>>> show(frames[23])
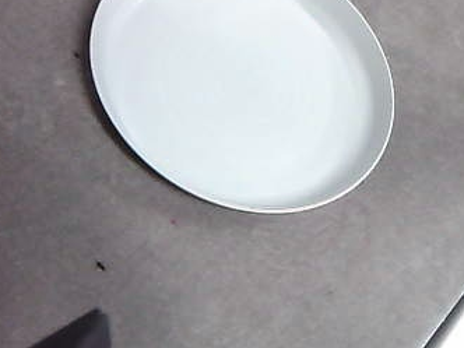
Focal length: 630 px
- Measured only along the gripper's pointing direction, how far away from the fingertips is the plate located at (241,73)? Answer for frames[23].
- 28.3 cm
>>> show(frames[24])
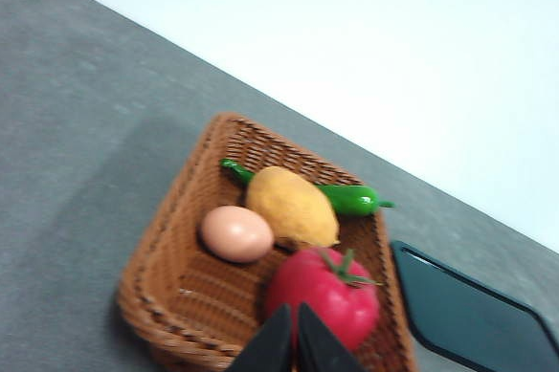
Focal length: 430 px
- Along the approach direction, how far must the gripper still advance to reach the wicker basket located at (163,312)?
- 8.1 cm
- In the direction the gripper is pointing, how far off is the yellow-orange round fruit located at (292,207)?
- 24.1 cm
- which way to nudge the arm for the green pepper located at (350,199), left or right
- right
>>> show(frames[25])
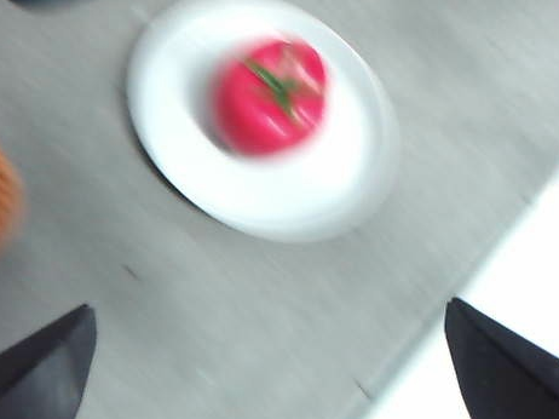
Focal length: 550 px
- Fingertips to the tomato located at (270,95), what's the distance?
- 24.6 cm
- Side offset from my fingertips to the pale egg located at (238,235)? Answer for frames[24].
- 4.4 cm left
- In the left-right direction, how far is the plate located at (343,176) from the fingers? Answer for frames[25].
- 4.9 cm right
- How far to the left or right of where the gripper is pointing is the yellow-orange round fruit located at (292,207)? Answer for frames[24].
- 0.3 cm left
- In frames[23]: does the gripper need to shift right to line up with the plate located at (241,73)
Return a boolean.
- false
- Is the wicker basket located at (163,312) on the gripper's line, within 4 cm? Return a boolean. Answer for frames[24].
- false
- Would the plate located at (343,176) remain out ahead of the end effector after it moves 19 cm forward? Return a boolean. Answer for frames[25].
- true
